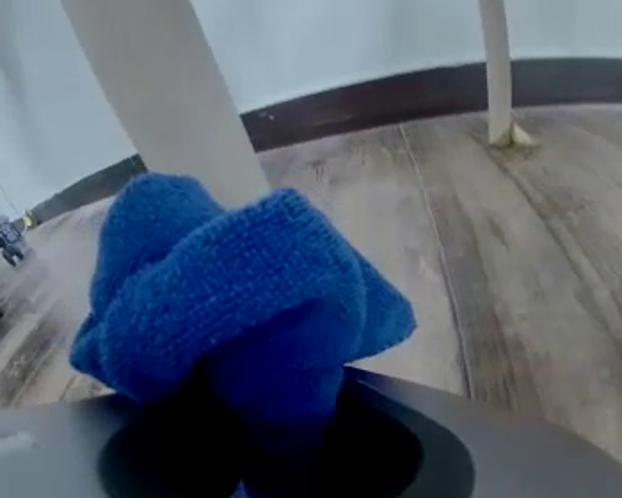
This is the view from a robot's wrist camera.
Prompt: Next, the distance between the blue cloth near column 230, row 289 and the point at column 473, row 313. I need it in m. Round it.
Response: 0.14 meters

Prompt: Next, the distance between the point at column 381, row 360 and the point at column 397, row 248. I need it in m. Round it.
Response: 0.09 meters

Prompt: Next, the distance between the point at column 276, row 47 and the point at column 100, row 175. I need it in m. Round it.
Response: 0.63 meters

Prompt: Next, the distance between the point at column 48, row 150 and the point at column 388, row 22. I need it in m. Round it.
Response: 1.02 meters

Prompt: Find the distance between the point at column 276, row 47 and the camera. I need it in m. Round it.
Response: 0.39 meters

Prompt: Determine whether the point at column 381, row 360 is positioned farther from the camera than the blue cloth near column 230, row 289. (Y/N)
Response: Y

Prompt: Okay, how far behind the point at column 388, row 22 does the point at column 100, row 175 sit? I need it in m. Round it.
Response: 0.30 meters

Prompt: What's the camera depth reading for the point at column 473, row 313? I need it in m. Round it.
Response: 0.15 meters

